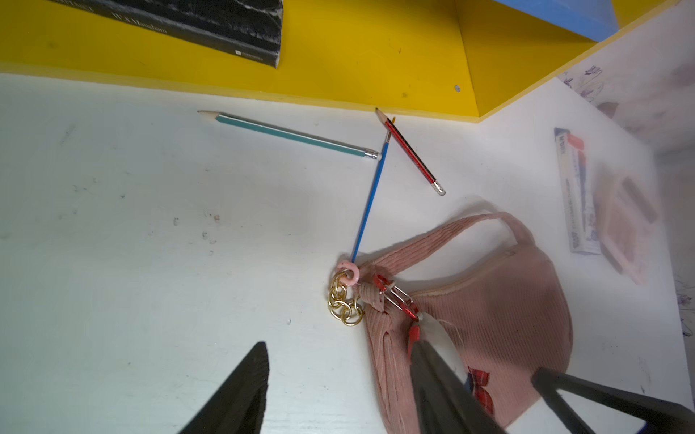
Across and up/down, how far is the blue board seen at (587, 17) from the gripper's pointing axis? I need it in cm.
Right by 18.8 cm, then up by 13.0 cm.
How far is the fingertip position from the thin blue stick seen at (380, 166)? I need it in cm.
About 19.3 cm.
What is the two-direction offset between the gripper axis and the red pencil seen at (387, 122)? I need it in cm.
Right by 4.8 cm, then up by 5.2 cm.
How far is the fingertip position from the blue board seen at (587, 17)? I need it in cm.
About 28.4 cm.
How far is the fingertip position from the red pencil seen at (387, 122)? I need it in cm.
About 22.5 cm.
